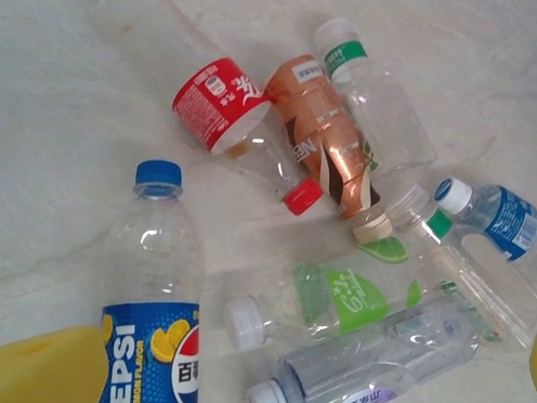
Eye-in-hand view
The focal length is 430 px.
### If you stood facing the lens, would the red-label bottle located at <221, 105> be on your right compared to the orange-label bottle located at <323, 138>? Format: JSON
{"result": "yes"}

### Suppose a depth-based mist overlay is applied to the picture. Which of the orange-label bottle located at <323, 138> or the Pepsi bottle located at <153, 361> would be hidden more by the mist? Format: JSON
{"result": "the orange-label bottle"}

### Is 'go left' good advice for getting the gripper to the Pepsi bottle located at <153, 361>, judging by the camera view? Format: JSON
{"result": "yes"}

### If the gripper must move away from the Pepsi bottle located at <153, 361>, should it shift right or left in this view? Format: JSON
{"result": "right"}

